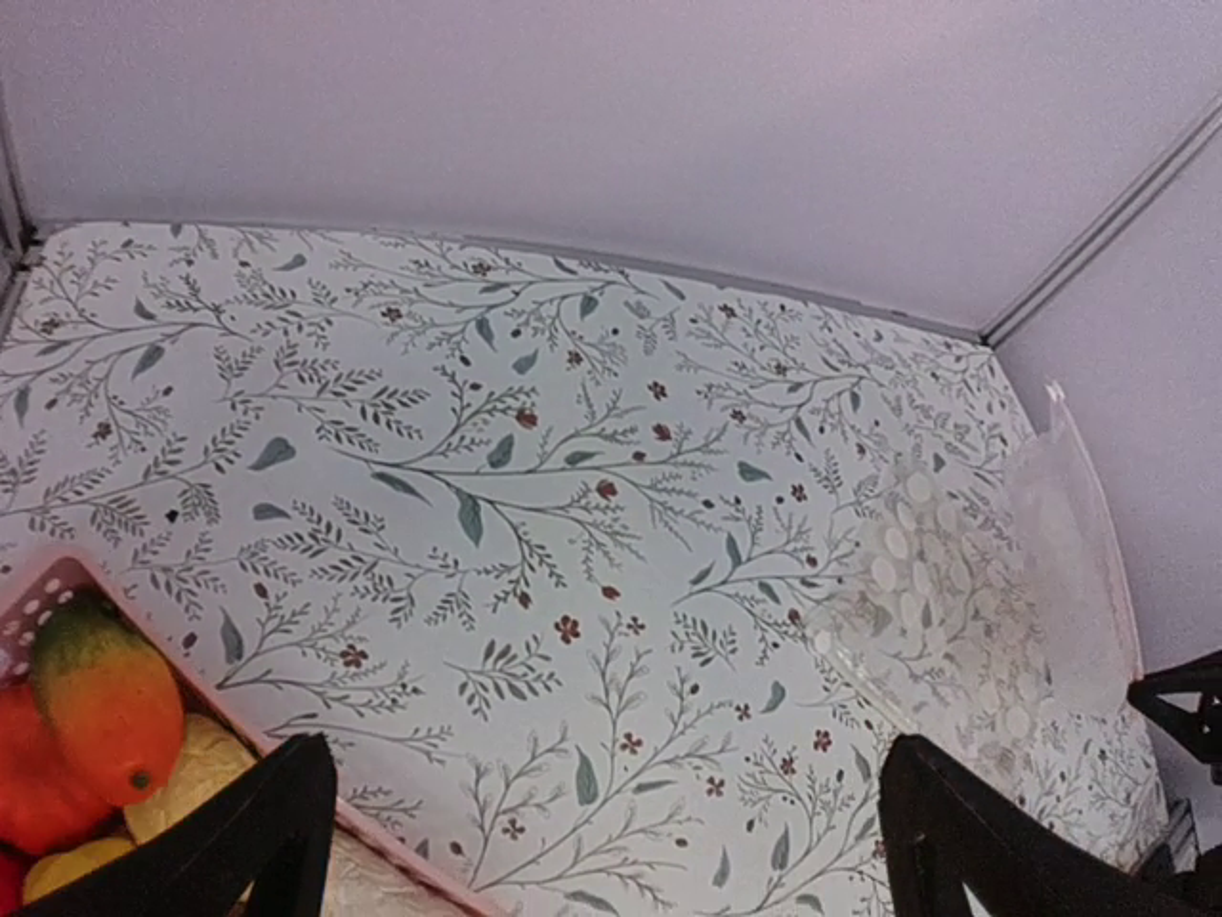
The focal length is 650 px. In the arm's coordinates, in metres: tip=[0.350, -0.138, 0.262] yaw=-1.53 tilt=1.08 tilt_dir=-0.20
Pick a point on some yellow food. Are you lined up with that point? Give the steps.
Yellow food: pixel (214, 759)
Spot straight below the gripper: (406, 803)
Offset right in the picture ≈ -0.092 m
Offset up in the picture ≈ 0.004 m
Picture right, in the arm's axes = (cos(yaw), sin(yaw)) = (cos(-1.53), sin(-1.53)) = (0.041, -0.999)
Picture up, in the arm's axes = (-sin(yaw), cos(yaw)) = (0.999, 0.041)
Move = offset right × picture right + offset up × picture up = -0.092 × (0.041, -0.999) + 0.004 × (0.999, 0.041) = (0.000, 0.092) m
Target = tip + move = (0.350, -0.138) + (0.000, 0.092) = (0.350, -0.046) m
Distance to move = √(0.000² + 0.092²) = 0.092 m
Lined up (within 0.02 m)? 0.092 ≥ 0.02, so no
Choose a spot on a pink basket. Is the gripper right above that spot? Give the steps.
Pink basket: pixel (58, 572)
Spot straight below the gripper: (406, 803)
Offset right in the picture ≈ -0.181 m
Offset up in the picture ≈ 0.065 m
Picture right, in the arm's axes = (cos(yaw), sin(yaw)) = (cos(-1.53), sin(-1.53)) = (0.041, -0.999)
Picture up, in the arm's axes = (-sin(yaw), cos(yaw)) = (0.999, 0.041)
Move = offset right × picture right + offset up × picture up = -0.181 × (0.041, -0.999) + 0.065 × (0.999, 0.041) = (0.058, 0.183) m
Target = tip + move = (0.350, -0.138) + (0.058, 0.183) = (0.408, 0.045) m
Distance to move = √(0.058² + 0.183²) = 0.192 m
Lined up (within 0.02 m)? 0.192 ≥ 0.02, so no
